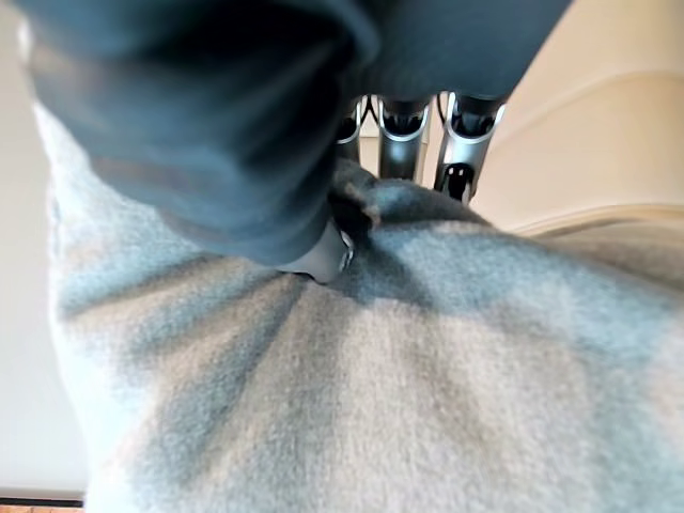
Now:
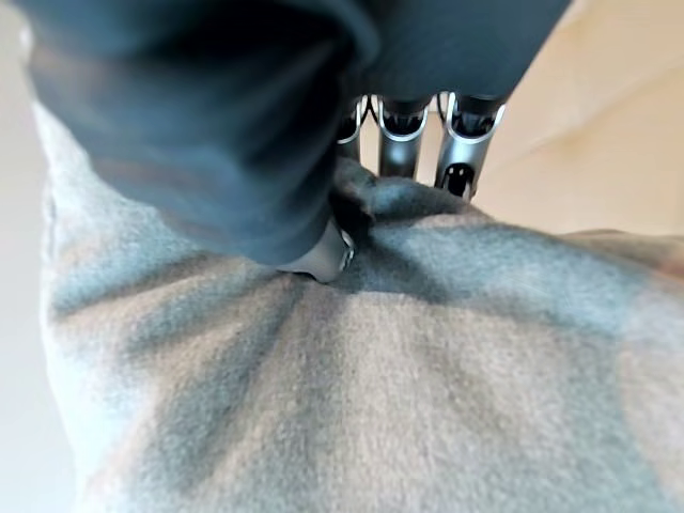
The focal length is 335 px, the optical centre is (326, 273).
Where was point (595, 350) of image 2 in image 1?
moved
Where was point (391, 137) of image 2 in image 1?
on the gripper
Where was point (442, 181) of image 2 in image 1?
on the gripper
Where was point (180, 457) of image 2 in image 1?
moved
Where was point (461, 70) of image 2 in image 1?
on the gripper
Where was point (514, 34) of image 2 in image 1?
on the gripper
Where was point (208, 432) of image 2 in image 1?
moved
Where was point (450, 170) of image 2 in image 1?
on the gripper
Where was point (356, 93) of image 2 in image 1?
on the gripper
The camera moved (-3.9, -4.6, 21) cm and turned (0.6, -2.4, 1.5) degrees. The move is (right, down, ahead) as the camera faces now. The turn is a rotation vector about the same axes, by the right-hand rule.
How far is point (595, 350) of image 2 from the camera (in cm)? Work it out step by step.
In image 1: it moved, so can't triangulate
Depth by eye ≈ 7.9 cm
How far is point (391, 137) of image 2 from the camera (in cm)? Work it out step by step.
In image 1: it moves with the camera, so can't triangulate
Depth by eye ≈ 11.8 cm
